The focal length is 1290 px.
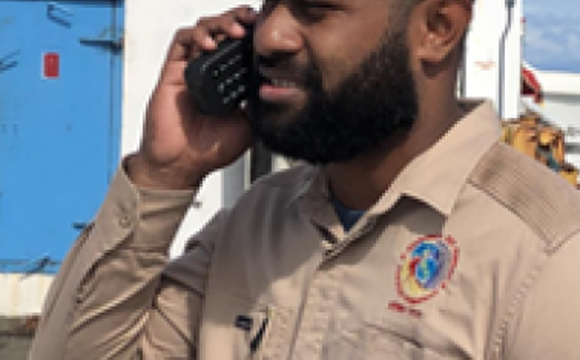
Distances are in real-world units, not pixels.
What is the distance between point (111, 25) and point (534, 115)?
4.12 m

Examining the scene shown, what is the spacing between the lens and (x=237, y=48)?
2159mm

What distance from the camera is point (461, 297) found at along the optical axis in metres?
1.85

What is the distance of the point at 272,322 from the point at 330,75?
422mm

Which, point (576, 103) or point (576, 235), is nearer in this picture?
point (576, 235)

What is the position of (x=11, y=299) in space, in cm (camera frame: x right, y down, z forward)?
(-210, 91, 998)

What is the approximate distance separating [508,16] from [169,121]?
29.2 ft

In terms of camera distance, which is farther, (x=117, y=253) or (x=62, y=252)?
(x=62, y=252)

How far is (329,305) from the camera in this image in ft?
6.62

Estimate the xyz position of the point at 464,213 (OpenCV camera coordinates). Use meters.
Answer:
(0.26, 0.05, 1.92)

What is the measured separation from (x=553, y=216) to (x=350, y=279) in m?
0.35

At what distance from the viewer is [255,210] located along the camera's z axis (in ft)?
7.63

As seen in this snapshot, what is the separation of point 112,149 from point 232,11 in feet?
25.6

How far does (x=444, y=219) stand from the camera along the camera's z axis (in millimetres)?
1935

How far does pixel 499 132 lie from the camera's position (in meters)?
2.10

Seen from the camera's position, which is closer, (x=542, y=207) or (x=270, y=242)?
(x=542, y=207)

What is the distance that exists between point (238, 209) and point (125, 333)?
0.97ft

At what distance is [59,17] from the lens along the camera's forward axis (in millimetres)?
9893

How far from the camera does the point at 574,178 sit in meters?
9.64

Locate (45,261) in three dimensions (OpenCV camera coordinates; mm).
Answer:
(-1852, 616, 9973)

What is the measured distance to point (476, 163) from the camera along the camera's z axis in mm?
1975

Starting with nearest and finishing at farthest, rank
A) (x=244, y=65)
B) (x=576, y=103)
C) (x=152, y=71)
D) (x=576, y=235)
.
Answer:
(x=576, y=235) < (x=244, y=65) < (x=152, y=71) < (x=576, y=103)

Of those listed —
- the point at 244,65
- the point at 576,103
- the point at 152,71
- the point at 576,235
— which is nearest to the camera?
the point at 576,235
